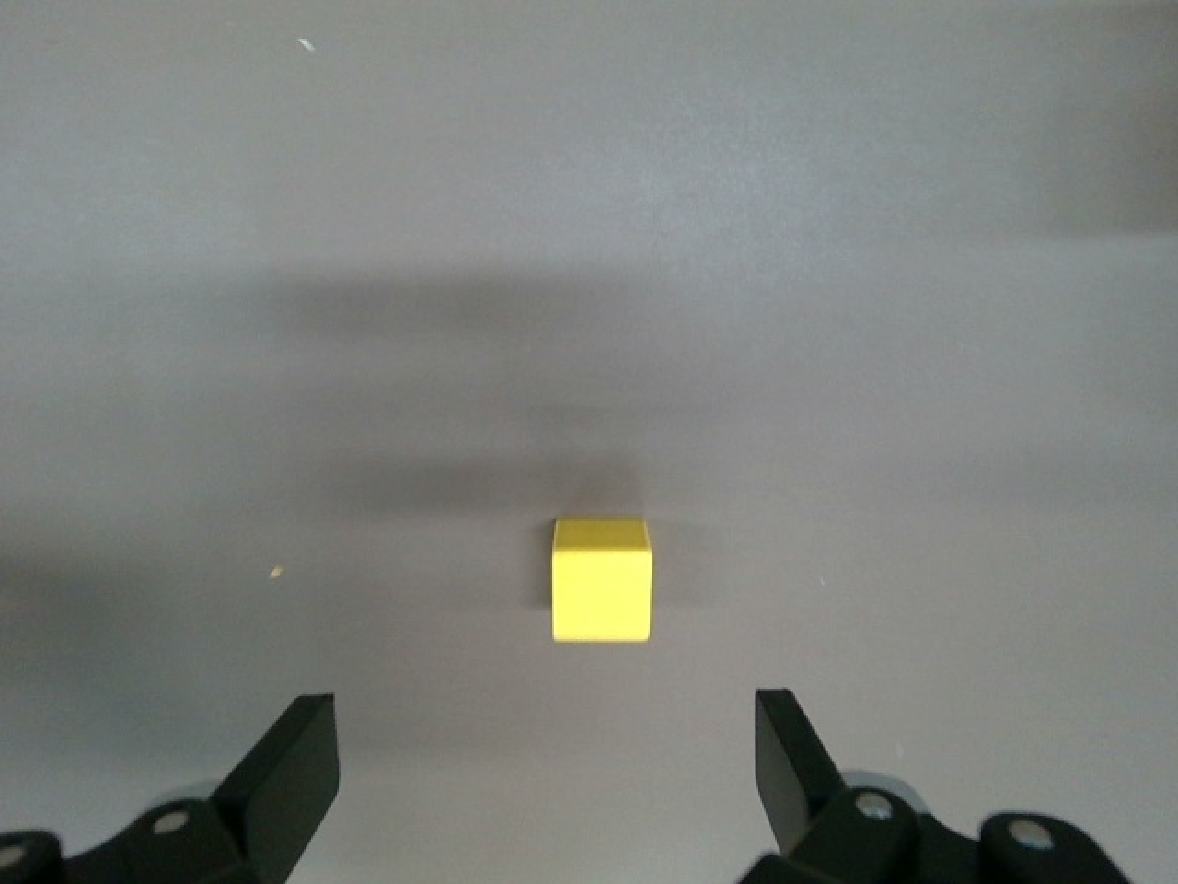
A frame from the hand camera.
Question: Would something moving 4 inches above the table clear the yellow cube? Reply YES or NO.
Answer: YES.

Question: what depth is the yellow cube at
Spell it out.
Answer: Fourteen inches.

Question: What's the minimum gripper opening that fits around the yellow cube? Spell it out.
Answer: Two inches.

